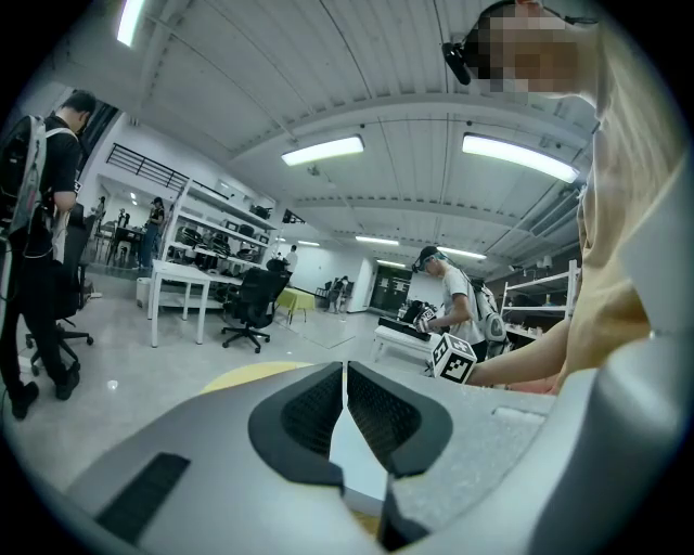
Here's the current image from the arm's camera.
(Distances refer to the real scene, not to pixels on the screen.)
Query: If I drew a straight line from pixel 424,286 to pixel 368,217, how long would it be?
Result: Taking depth into account, pixel 424,286 and pixel 368,217 are 2.80 m apart.
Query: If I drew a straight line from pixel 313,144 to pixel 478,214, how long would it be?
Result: Taking depth into account, pixel 313,144 and pixel 478,214 are 2.84 m apart.
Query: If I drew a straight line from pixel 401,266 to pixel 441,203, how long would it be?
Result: Taking depth into account, pixel 401,266 and pixel 441,203 are 2.58 m apart.
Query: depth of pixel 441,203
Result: Pixel 441,203 is at a depth of 2.55 m.
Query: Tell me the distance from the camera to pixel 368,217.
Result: In this image, the depth of pixel 368,217 is roughly 3.99 m.
